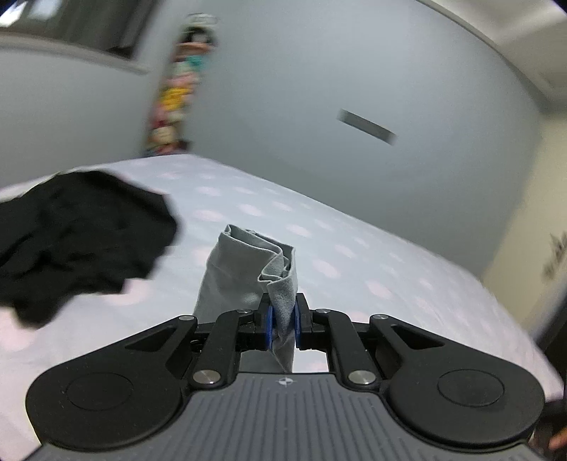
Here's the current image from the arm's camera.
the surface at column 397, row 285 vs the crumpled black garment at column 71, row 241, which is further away the surface at column 397, row 285
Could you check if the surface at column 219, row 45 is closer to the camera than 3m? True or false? true
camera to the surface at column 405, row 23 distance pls about 1.49m
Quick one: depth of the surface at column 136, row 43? about 1.30m
